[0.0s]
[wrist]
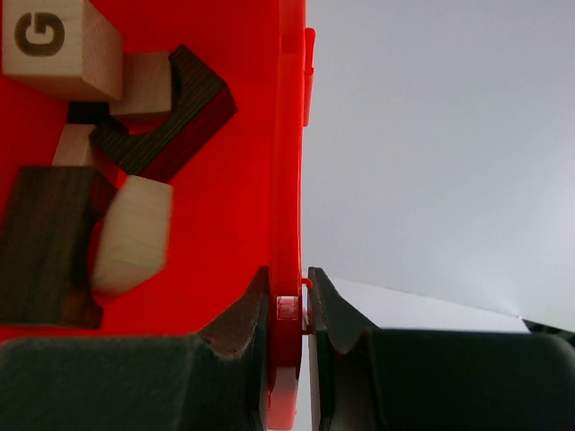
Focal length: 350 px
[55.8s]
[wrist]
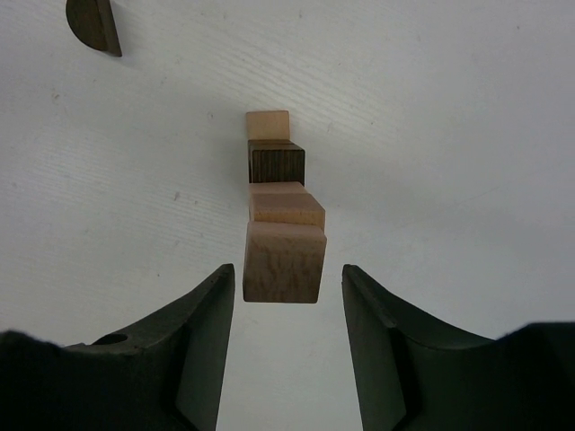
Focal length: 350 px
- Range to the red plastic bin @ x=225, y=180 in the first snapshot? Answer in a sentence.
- The distance from the camera to the red plastic bin @ x=225, y=180 in the first snapshot is 8 inches.
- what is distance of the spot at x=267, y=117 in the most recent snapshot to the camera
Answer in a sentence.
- The depth of the spot at x=267, y=117 in the most recent snapshot is 10 inches.
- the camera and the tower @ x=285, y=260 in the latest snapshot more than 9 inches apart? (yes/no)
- No.
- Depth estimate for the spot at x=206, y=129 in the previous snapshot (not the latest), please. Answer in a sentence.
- The z-distance from the camera to the spot at x=206, y=129 in the previous snapshot (not the latest) is 8 inches.
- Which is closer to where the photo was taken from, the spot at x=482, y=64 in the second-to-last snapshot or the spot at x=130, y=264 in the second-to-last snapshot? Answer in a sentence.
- Comparing the spot at x=482, y=64 in the second-to-last snapshot with the spot at x=130, y=264 in the second-to-last snapshot, the nearer to the camera is the spot at x=130, y=264 in the second-to-last snapshot.
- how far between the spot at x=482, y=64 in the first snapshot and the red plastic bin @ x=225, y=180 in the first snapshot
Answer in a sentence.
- The segment joining the spot at x=482, y=64 in the first snapshot and the red plastic bin @ x=225, y=180 in the first snapshot has a length of 15 inches.
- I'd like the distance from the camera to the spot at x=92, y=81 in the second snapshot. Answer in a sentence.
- The spot at x=92, y=81 in the second snapshot is at a depth of 9 inches.
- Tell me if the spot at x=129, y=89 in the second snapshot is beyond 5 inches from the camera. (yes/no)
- Yes.
